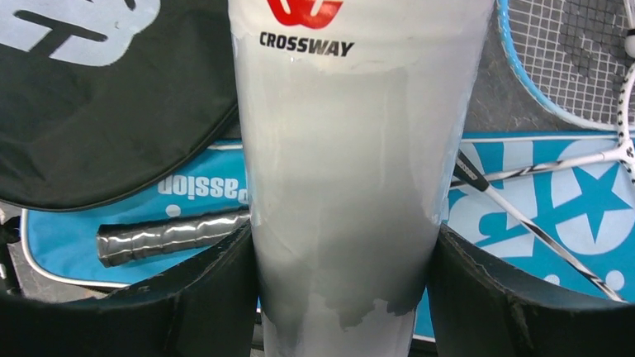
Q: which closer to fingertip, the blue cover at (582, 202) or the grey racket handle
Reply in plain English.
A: The grey racket handle is nearer.
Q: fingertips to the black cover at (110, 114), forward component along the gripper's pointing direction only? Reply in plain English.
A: Roughly 0.104 meters ahead of the tips.
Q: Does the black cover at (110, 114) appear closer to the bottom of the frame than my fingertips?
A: No.
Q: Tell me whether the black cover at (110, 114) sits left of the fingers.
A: Yes
